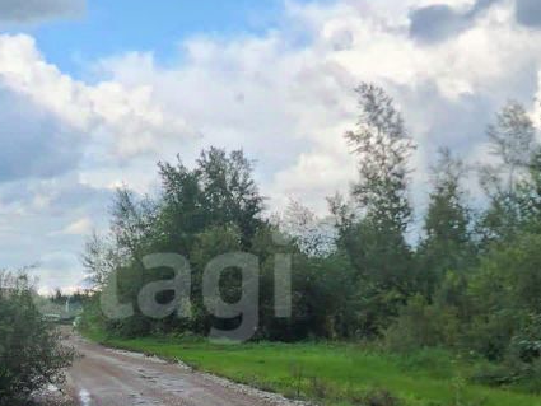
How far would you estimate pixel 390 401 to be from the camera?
20.3 m

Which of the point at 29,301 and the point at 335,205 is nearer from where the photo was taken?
the point at 29,301

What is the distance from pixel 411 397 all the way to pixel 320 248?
3283cm

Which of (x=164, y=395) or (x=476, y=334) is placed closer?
(x=164, y=395)

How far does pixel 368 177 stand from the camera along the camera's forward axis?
5659 cm

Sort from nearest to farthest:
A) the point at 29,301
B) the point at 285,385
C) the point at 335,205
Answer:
the point at 29,301 < the point at 285,385 < the point at 335,205

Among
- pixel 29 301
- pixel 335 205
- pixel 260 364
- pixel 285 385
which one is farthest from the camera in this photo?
pixel 335 205

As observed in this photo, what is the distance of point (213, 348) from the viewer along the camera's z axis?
142 ft

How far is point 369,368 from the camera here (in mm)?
28861

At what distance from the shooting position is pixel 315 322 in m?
49.4

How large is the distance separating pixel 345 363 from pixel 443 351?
105 inches

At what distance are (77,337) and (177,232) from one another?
977cm

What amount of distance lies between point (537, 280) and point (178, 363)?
1295 cm

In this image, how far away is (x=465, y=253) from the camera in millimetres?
43445

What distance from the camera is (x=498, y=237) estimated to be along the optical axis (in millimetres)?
39090

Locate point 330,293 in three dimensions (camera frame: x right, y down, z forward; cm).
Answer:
(258, 397, 4884)

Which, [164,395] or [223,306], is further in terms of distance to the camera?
[223,306]

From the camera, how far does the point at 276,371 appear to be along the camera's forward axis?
95.1ft

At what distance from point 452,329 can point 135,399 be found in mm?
11844

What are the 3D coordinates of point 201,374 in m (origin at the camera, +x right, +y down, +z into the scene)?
(-1.90, 4.68, 29.94)

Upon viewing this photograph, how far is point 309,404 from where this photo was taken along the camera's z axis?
21.0 meters

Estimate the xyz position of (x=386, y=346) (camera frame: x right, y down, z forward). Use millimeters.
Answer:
(3570, 4483, 34878)

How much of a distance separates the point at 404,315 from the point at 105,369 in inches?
378
